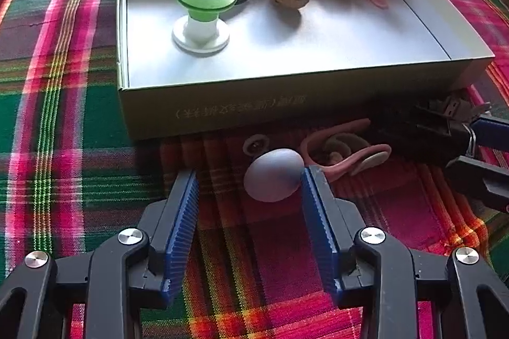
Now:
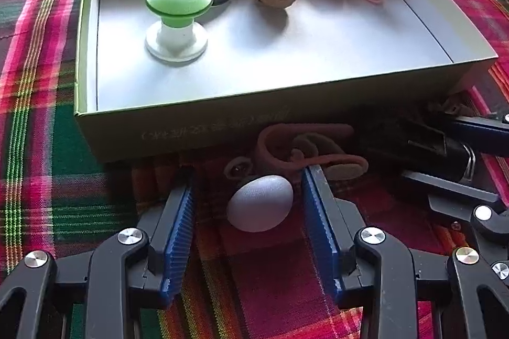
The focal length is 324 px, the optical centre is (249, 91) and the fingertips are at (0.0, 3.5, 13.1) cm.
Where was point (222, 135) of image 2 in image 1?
[244, 115]
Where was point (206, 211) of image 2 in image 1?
[228, 182]
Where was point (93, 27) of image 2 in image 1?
[123, 18]
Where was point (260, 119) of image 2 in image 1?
[281, 102]
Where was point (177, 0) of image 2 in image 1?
out of view
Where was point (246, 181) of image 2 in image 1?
[263, 154]
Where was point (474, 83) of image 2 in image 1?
[472, 82]
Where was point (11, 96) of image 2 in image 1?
[43, 77]
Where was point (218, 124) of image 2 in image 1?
[244, 105]
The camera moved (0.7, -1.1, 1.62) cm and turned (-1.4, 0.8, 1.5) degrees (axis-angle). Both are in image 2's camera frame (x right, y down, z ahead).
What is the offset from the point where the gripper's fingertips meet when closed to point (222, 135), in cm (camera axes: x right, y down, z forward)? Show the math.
In image 1: (244, 115)
Lens distortion: small
Corrected for the turn = (244, 115) rotated by (1.4, -0.8, -1.5) degrees = (240, 107)
Disparity in y = 107 - 135 = -28 px
Pixels from centre = 107 - 91 = 16 px
Depth = (focal length × move down - pixels from centre × move ahead) / disparity = (324 × (-1.1) - 16 × 1.62) / (-28) = (-356.4 - 25.92) / (-28) = -382.32 / (-28) = 13.7 cm
Right of the camera = (x - centre x) × depth / focal length = (222 - 249) × 13.7 / 324 = -1.1 cm
Down from the camera = (y - centre y) × depth / focal length = (135 - 91) × 13.7 / 324 = 1.9 cm
Offset = (right, down, depth) - fingertips = (-1.1, 1.9, 13.7) - (0.0, 3.5, 13.1) = (-1.1, -1.6, 0.6) cm
Would closing now pinch that exact spot? maybe
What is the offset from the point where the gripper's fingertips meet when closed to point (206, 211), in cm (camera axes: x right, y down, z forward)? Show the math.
In image 1: (228, 182)
Lens distortion: too large to triangulate
Depth ≈ 12.2 cm
Right of the camera ≈ -1.7 cm
Down from the camera ≈ 4.8 cm
Offset = (right, down, depth) - fingertips = (-1.7, 4.8, 12.2) - (0.0, 3.5, 13.1) = (-1.7, 1.3, -0.9) cm
Would closing now pinch that exact spot? maybe
